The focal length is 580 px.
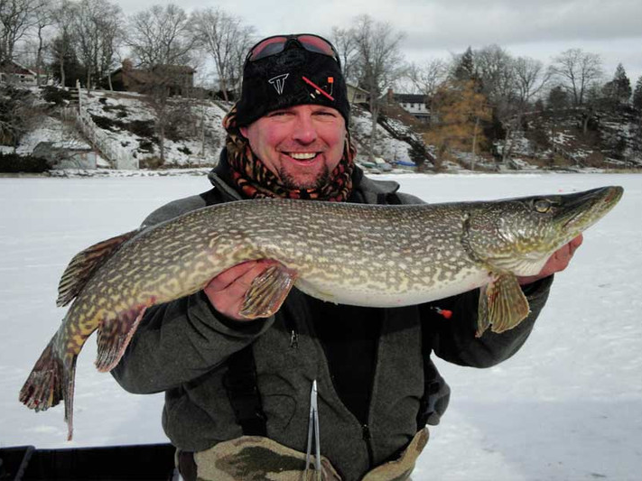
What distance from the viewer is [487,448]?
2.99m

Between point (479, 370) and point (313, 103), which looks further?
point (479, 370)

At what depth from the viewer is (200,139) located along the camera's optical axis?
3585 cm

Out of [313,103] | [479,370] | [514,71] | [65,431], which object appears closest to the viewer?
[313,103]

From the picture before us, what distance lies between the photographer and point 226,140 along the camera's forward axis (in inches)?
96.6

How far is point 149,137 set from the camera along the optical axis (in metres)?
33.6

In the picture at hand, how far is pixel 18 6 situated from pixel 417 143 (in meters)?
28.6

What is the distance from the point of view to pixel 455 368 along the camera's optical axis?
13.4 feet

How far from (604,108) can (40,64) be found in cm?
4947

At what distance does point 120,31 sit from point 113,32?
2.45 ft

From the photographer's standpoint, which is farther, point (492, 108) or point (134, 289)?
point (492, 108)

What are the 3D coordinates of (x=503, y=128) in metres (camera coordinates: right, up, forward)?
(14.85, 9.13, 47.64)

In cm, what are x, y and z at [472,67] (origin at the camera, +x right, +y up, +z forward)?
(1484, 1698, 5717)

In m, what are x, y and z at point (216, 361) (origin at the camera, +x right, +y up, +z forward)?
(-0.32, -0.37, 1.78)

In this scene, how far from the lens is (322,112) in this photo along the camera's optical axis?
2.36 meters

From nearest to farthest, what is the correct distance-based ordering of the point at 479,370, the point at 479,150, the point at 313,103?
the point at 313,103 < the point at 479,370 < the point at 479,150

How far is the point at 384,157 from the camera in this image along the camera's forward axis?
40.7m

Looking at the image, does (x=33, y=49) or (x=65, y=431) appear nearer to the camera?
(x=65, y=431)

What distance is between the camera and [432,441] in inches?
121

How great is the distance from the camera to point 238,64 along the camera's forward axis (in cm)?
4671

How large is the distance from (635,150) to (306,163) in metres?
55.4

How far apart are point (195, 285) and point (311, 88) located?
983mm

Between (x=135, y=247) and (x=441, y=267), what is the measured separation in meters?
1.01
